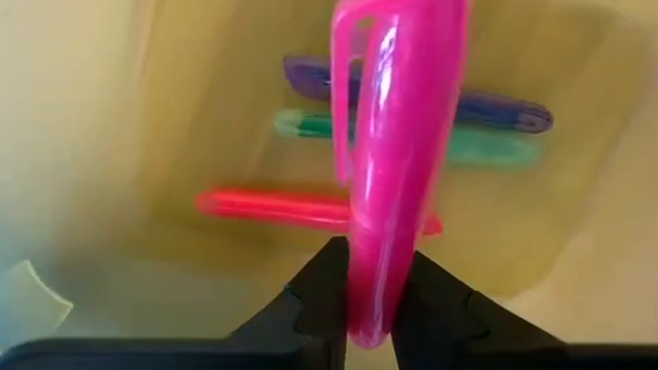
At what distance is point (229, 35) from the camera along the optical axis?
134mm

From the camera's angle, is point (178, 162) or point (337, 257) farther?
point (178, 162)

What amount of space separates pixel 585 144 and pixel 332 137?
0.09m

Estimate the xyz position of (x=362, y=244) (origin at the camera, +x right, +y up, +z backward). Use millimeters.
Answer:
(6, -11, -78)

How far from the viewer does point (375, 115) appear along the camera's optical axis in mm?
63

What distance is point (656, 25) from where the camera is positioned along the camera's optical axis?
132 millimetres

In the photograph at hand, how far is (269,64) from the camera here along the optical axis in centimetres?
13.7

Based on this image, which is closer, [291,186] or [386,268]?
[386,268]

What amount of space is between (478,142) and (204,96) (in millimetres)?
97

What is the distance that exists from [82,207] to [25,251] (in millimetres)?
33

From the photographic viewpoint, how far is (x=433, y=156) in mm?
67

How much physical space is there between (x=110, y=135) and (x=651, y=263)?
217 millimetres

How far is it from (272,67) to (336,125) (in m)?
0.03

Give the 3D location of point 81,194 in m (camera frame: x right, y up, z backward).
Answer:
(-0.093, -0.004, -0.153)

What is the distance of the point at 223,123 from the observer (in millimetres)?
144

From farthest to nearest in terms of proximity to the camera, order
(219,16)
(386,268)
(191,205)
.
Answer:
(191,205) → (219,16) → (386,268)

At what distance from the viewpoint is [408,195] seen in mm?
70

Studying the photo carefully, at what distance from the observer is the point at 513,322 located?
0.06 meters

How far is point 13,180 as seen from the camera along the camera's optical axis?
151 millimetres

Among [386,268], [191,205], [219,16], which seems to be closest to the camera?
[386,268]

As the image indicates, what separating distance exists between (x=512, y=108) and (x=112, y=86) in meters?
0.14

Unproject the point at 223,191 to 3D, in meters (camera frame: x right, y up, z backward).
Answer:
(-0.038, -0.003, -0.149)
